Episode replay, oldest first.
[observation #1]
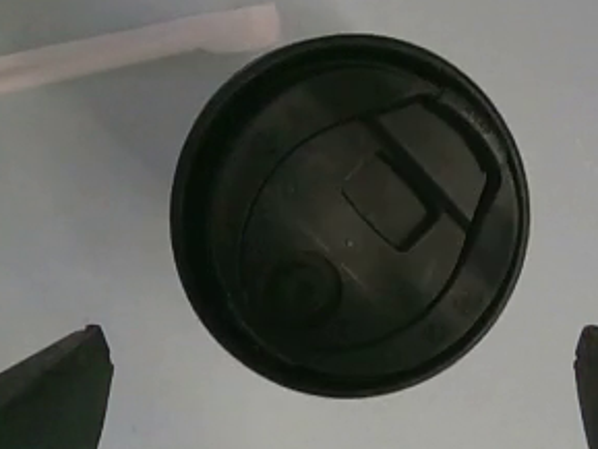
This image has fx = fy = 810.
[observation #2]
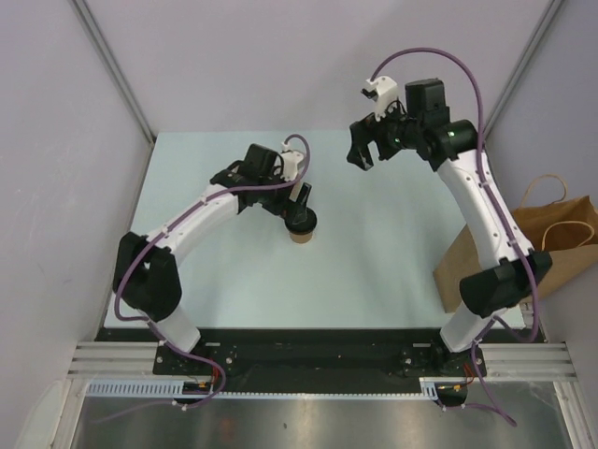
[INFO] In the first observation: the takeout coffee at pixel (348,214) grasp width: 0.080 m
